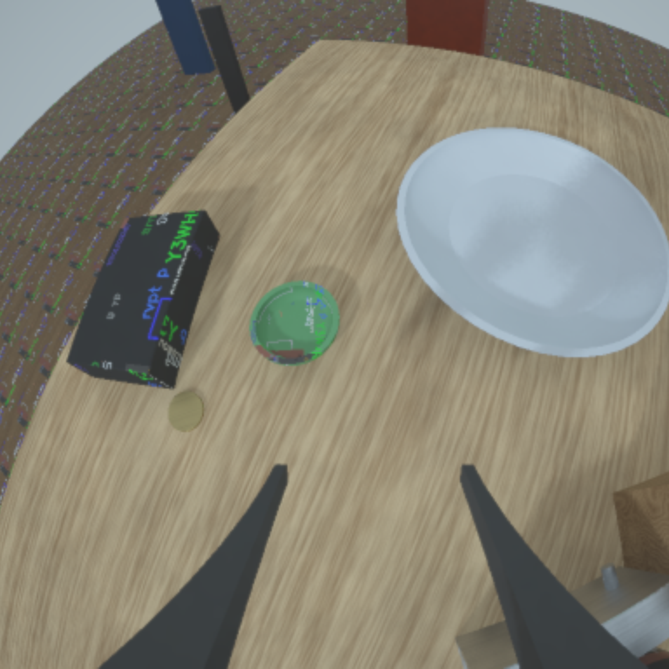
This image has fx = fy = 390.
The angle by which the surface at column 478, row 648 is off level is 90°.
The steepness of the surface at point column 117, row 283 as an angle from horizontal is 0°.
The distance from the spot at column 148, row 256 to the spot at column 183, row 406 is 4 inches.
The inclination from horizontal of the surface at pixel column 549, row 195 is 0°.
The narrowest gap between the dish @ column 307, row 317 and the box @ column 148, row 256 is 2 inches.
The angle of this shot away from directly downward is 27°.
